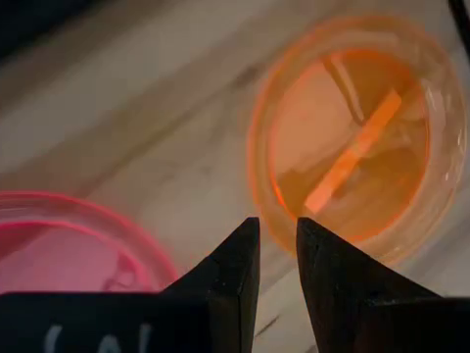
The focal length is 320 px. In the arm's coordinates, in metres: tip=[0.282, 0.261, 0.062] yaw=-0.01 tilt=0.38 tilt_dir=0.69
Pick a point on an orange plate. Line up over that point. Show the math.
Orange plate: at (331, 108)
Where the gripper would land: (234, 199)
Gap right in the picture ≈ 0.059 m
Gap up in the picture ≈ 0.053 m
Picture right, in the arm's axes = (cos(yaw), sin(yaw)) = (cos(-0.01), sin(-0.01)) = (1.000, -0.010)
Picture up, in the arm's axes = (-sin(yaw), cos(yaw)) = (0.010, 1.000)
Move = gap right × picture right + gap up × picture up = 0.059 × (1.000, -0.010) + 0.053 × (0.010, 1.000) = (0.060, 0.052) m
Target = tip + move = (0.282, 0.261) + (0.060, 0.052) = (0.342, 0.313) m
Distance to move = √(0.060² + 0.052²) = 0.079 m
Lined up already (within 0.02 m)? 0.079 ≥ 0.02, so no
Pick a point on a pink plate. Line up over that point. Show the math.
Pink plate: at (26, 256)
Where the gripper would land: (234, 199)
Gap right in the picture ≈ -0.104 m
Gap up in the picture ≈ -0.022 m
Picture right, in the arm's axes = (cos(yaw), sin(yaw)) = (cos(-0.01), sin(-0.01)) = (1.000, -0.010)
Picture up, in the arm's axes = (-sin(yaw), cos(yaw)) = (0.010, 1.000)
Move = gap right × picture right + gap up × picture up = -0.104 × (1.000, -0.010) + (-0.022) × (0.010, 1.000) = (-0.104, -0.021) m
Target = tip + move = (0.282, 0.261) + (-0.104, -0.021) = (0.178, 0.240) m
Distance to move = √((-0.104)² + (-0.021)²) = 0.106 m
Lined up already (within 0.02 m)? 0.106 ≥ 0.02, so no
